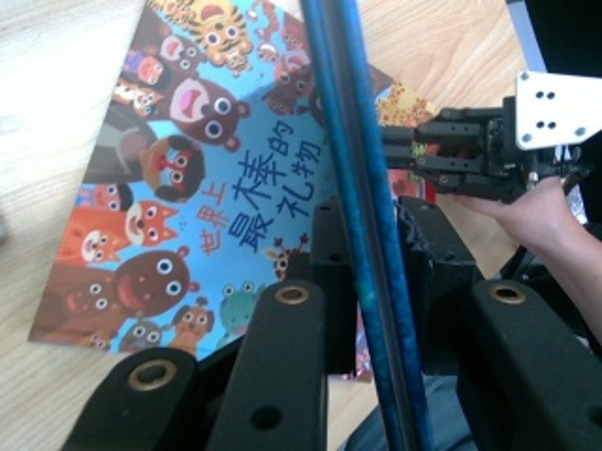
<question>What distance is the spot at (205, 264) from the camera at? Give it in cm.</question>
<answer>28.8 cm.</answer>
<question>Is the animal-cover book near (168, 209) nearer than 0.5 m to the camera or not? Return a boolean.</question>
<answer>True</answer>
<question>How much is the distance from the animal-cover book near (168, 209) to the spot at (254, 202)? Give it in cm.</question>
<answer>6.1 cm.</answer>
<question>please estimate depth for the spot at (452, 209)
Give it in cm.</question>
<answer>41.8 cm.</answer>
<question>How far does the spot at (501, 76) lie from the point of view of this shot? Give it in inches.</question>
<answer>18.2 in.</answer>
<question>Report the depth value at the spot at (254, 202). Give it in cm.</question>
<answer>30.4 cm.</answer>
